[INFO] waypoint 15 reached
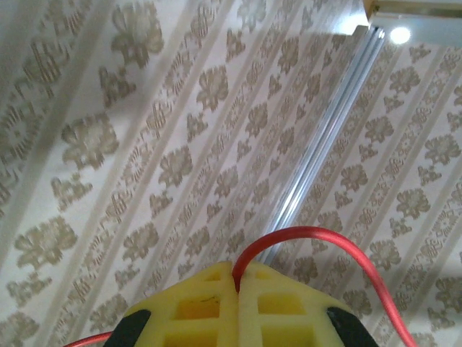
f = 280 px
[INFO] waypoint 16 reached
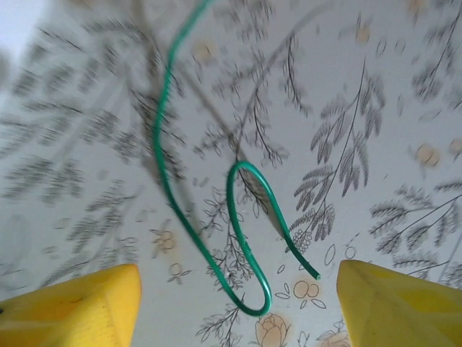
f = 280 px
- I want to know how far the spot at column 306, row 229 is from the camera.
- 14.5 centimetres.
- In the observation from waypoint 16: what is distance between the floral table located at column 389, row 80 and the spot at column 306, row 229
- 9.4 centimetres.
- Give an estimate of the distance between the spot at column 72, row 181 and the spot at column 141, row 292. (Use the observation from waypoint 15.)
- 27.0 centimetres.
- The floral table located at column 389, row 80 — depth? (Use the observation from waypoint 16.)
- 15.4 centimetres.
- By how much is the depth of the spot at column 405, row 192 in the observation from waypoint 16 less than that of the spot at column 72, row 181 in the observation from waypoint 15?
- 17.7 centimetres.
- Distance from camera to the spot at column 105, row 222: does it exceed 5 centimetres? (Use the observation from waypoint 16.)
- Yep.
